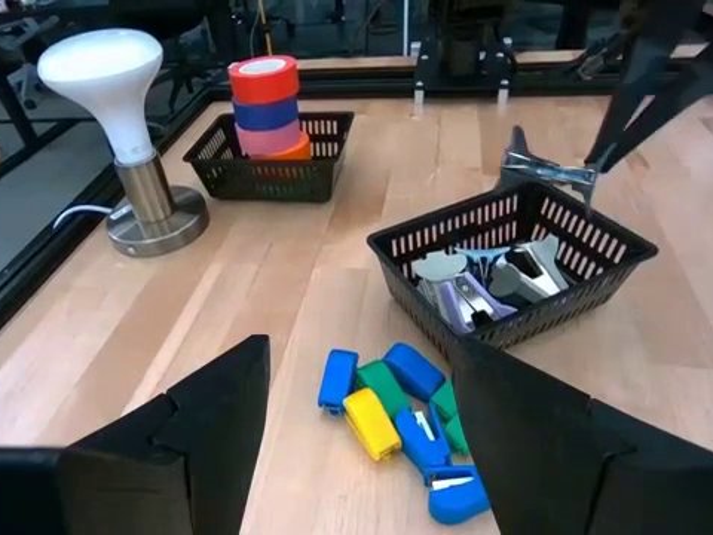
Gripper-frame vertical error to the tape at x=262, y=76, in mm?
up: 73 millimeters
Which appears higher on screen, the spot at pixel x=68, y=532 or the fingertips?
the fingertips
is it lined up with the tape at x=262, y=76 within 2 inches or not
no
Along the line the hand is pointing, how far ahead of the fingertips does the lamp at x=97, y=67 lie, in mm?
288 millimeters
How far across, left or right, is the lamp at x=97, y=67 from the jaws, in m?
left: 0.173 meters
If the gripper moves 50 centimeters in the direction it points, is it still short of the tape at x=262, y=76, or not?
no
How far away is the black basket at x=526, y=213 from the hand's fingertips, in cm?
33.4 centimeters
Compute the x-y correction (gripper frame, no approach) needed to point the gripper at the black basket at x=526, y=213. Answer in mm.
right: 162 millimeters, down: 33 millimeters
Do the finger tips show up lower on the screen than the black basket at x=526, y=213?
yes
